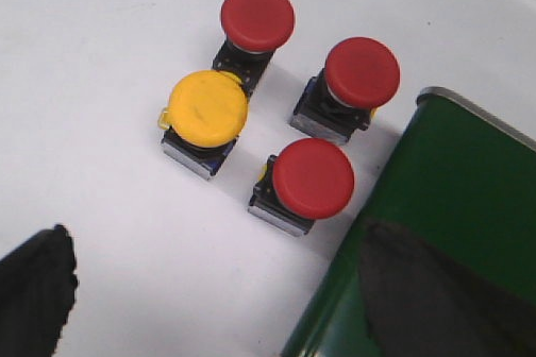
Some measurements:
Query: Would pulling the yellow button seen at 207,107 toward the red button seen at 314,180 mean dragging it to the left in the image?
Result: no
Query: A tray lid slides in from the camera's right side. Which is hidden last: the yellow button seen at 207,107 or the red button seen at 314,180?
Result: the yellow button
